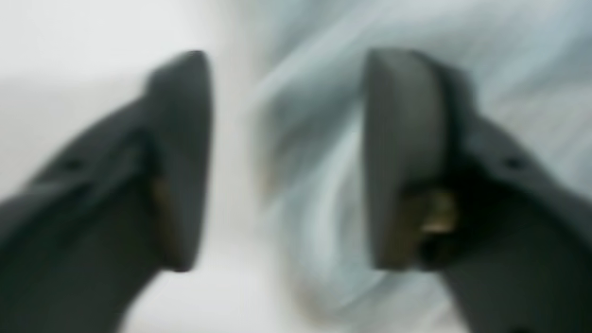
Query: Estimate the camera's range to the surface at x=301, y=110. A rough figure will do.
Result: 8 inches
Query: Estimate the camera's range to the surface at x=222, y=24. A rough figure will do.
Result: 7 inches
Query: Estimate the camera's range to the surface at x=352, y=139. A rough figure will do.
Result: 7 inches
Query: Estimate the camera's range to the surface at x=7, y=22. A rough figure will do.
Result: 8 inches
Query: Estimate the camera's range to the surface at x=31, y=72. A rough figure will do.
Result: 8 inches
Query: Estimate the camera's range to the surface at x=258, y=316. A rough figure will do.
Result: 9 inches
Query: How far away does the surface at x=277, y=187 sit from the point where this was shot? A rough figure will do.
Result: 8 inches
